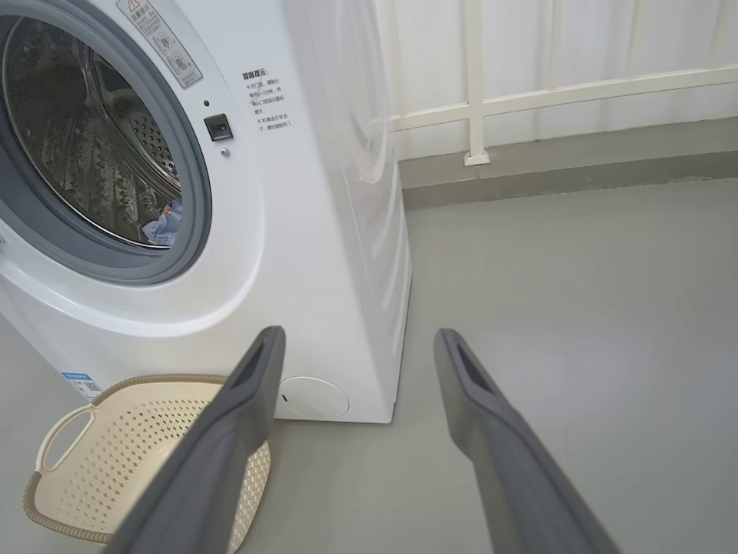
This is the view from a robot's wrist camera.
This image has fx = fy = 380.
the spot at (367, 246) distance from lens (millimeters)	443
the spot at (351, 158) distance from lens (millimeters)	402
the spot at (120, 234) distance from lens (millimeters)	524
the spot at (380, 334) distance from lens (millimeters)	490
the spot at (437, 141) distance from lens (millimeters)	1079
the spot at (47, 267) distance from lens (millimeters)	475
